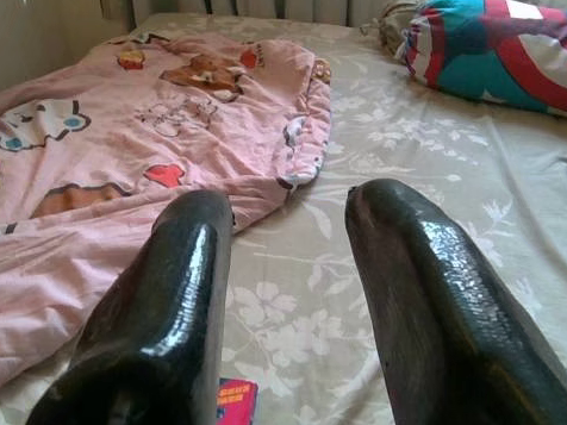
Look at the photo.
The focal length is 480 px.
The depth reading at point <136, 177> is 72.8 cm.
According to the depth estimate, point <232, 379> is 48.7 cm from the camera.
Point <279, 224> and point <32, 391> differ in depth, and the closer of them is point <32, 391>.
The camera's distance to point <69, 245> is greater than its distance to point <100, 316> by 48.9 cm.
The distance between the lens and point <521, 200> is 75.6 cm.
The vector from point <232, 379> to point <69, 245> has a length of 24.6 cm.
